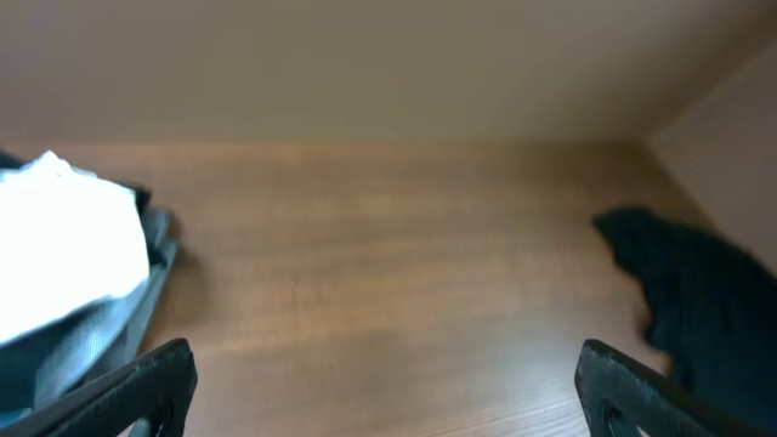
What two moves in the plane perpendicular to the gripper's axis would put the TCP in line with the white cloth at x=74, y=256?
0.307 m left, 0.128 m down.
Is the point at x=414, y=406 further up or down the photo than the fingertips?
Down.
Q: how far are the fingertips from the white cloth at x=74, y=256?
0.419 m.
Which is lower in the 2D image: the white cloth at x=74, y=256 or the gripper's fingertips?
The gripper's fingertips.
